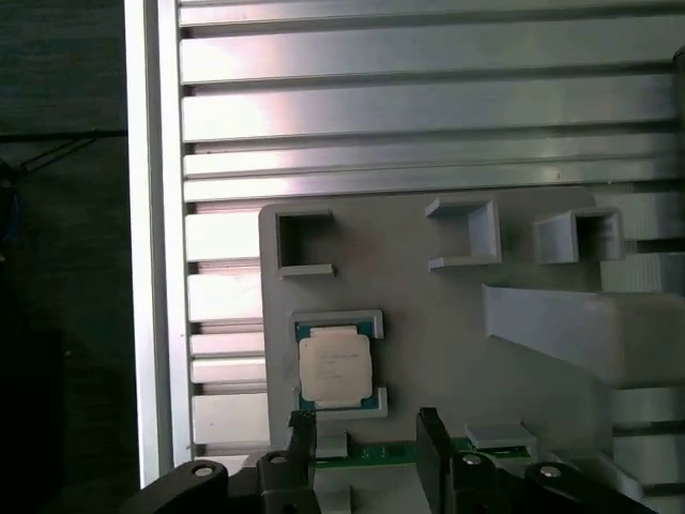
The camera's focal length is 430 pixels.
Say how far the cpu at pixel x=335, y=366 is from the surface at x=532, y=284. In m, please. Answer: 0.136
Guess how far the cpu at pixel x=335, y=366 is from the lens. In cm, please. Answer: 25.5
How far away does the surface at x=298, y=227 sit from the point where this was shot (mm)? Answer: 272
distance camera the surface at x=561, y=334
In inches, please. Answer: 7.0
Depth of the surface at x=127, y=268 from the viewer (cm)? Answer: 112.9
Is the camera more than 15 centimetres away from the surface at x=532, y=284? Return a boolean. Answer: True
